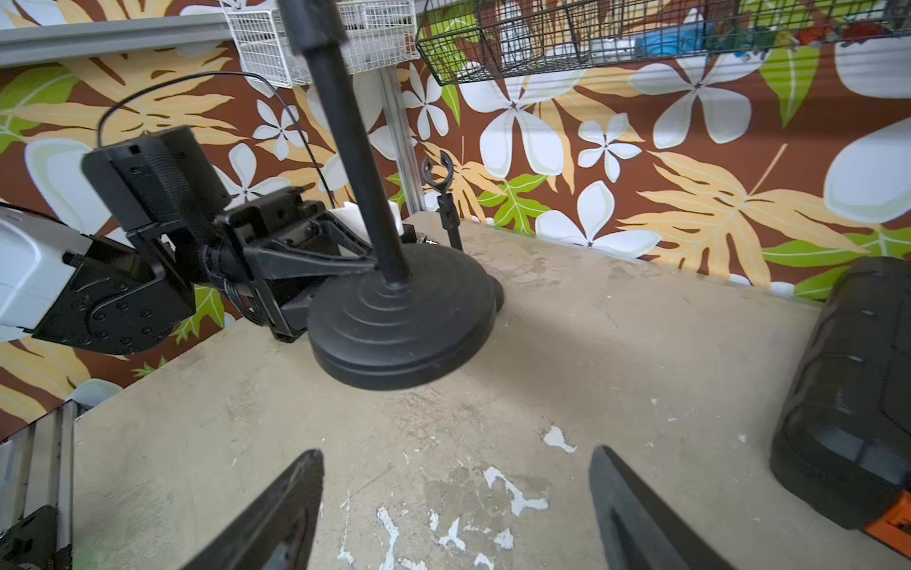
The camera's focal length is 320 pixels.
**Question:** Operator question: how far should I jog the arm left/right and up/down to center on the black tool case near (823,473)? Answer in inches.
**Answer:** right by 10 in; down by 5 in

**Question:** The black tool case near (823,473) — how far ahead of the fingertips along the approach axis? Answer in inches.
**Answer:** 3 in

